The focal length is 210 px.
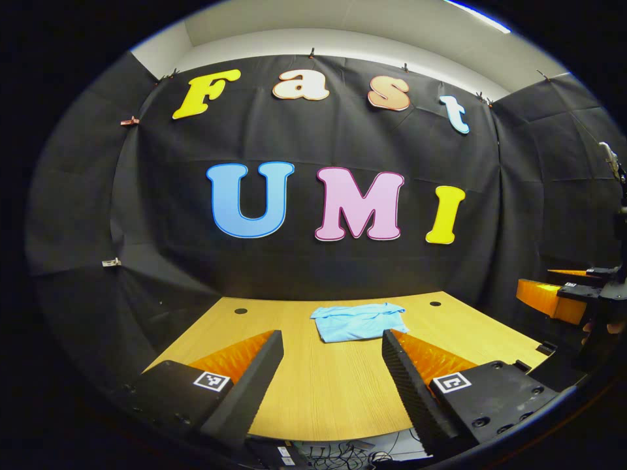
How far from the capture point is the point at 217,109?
0.675 metres

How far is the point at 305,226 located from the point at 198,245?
0.445 metres

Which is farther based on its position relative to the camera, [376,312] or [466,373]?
[376,312]

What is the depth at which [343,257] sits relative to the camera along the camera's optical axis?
2.722 feet

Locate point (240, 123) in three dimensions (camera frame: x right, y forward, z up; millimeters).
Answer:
(-308, 701, 506)

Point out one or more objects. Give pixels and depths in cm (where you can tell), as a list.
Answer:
- dark stand (623,215)
- wooden table (336,392): 33.1 cm
- light blue shirt (358,322): 66.5 cm

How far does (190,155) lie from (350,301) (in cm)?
97.9

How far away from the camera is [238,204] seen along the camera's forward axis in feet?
2.459

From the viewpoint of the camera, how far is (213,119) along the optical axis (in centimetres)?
68.1

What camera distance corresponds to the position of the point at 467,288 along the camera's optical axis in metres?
0.857

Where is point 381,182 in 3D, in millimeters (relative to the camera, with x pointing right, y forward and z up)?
(265, 784, 239)

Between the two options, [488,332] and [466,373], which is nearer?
[466,373]

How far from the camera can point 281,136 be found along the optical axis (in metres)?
0.730

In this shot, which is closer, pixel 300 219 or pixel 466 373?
pixel 466 373

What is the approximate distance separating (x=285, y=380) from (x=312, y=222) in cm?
60.7

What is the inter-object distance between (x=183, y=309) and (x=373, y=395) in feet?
2.653

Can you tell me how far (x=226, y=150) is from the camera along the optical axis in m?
0.713

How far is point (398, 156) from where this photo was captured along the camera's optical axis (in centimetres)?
77.5
